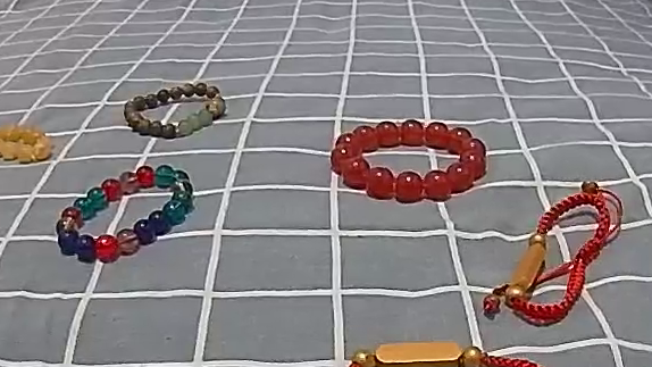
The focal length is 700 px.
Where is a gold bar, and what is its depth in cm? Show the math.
Position in the image: (407, 352)
Edges: (374, 357), (461, 357)
Size in pixels = 461 - 374 = 87 px
True size ≈ 3.0 cm
Depth = focal length · true size / size in pixels = 700 · 3.0 / 87 = 24.1 cm
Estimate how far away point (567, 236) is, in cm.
30.2
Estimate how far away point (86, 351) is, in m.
0.23
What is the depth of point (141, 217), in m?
0.30
